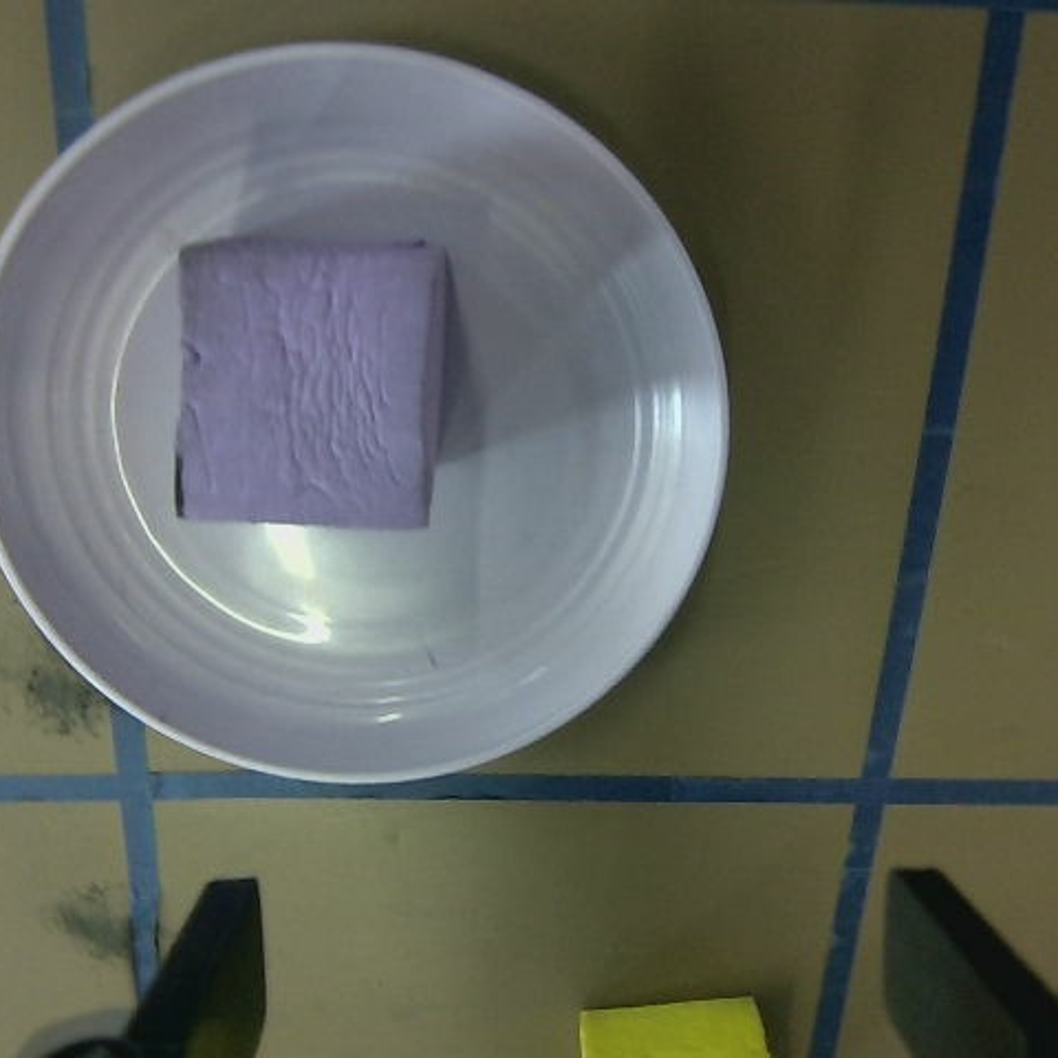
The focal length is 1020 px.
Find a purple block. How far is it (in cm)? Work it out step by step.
Pixel: (309, 380)
Opposite edges: (306, 523), (315, 241)
Apparent size = sqrt((315 - 306)^2 + (523 - 241)^2) = 282 px
True size ≈ 6.2 cm
Depth = focal length * true size / apparent size = 1020 * 6.2 / 282 = 22.4 cm
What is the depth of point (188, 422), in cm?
22.3
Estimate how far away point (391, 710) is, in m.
0.306
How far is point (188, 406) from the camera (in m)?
0.222
